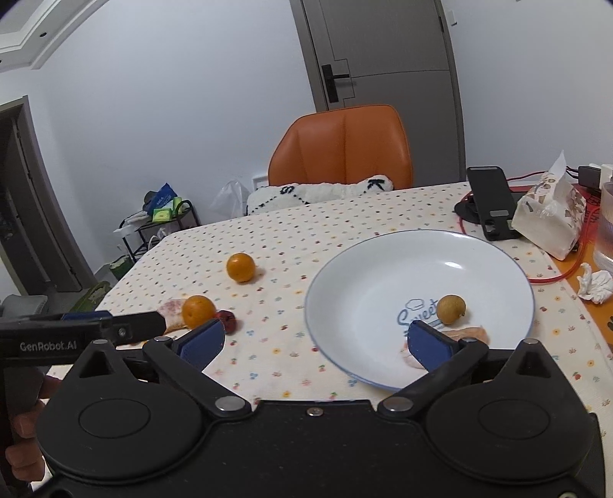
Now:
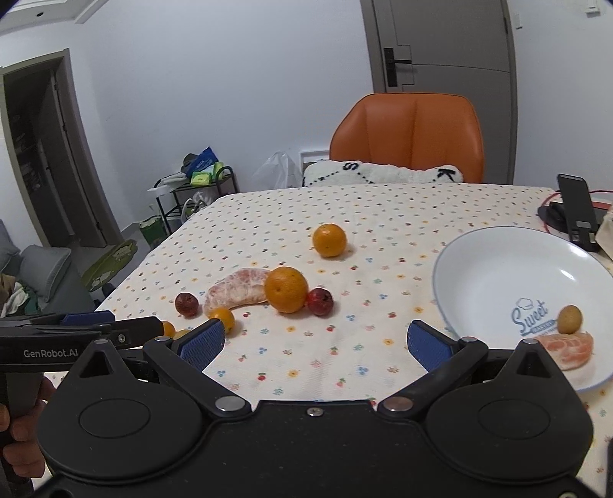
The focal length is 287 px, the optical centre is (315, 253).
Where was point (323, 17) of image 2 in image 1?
[261, 42]
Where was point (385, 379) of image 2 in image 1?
[270, 382]
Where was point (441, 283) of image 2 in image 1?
[317, 296]
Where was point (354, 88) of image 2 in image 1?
[299, 108]
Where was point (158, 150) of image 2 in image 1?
[119, 191]
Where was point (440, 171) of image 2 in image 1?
[369, 182]
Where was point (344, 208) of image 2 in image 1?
[265, 234]
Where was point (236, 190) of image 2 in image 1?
[196, 222]
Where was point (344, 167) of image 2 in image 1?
[281, 192]
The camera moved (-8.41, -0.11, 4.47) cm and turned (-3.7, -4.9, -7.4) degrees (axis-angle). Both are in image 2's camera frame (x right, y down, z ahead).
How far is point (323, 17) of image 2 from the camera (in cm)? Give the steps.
Match in image 1: (261, 42)
Lens distortion: too large to triangulate
Depth: about 122.6 cm
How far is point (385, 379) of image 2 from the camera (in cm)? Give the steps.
Match in image 1: (270, 382)
Lens distortion: too large to triangulate
Depth: about 19.3 cm
